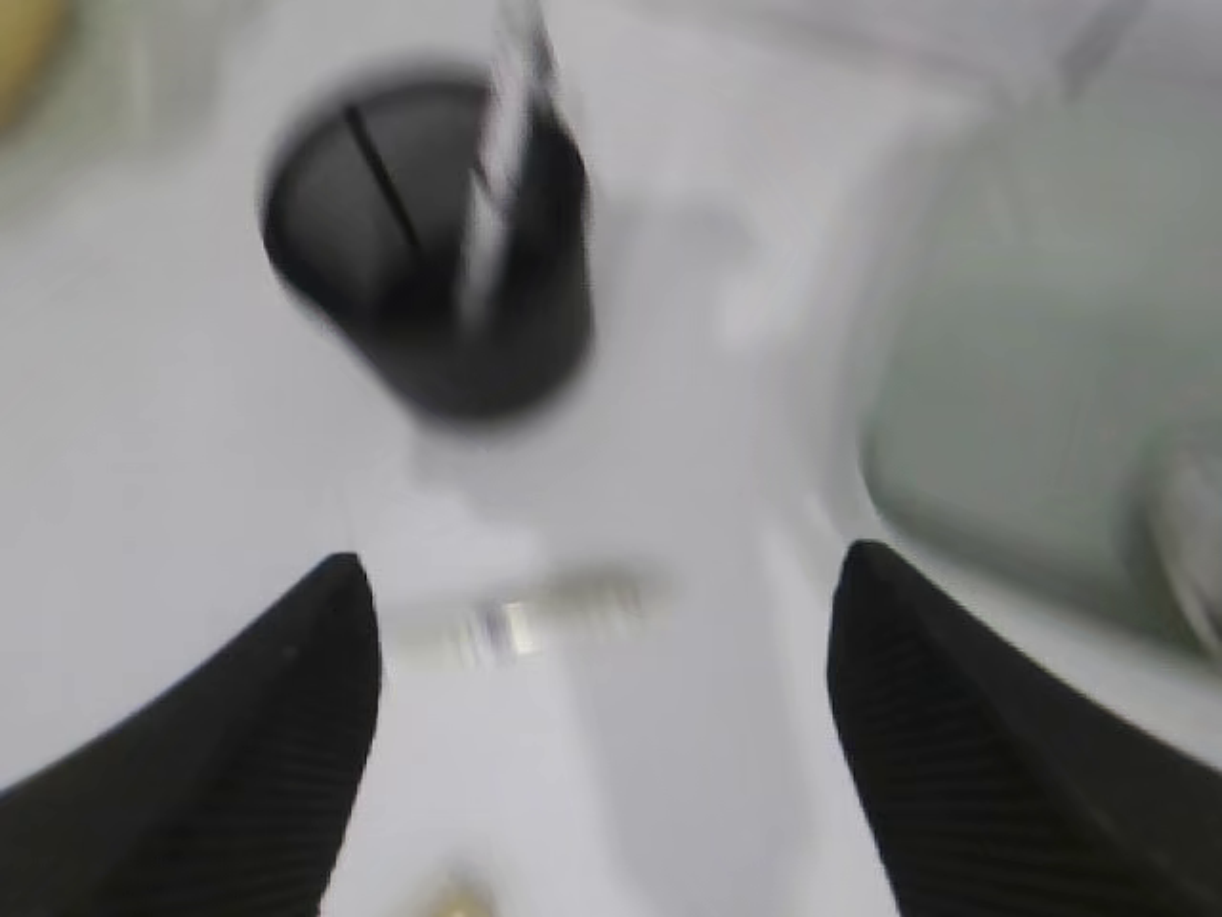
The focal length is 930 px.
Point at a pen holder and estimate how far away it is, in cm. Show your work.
Location: (371, 186)
Opposite edges: (329, 109), (580, 360)
Size in pixels = √((580 - 329)² + (360 - 109)²) = 355 px
Actual size ≈ 10.8 cm
Depth = focal length × actual size / size in pixels = 930 × 10.8 / 355 = 28.3 cm
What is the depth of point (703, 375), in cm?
32.8
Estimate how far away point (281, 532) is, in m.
0.32
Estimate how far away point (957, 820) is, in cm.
8.4
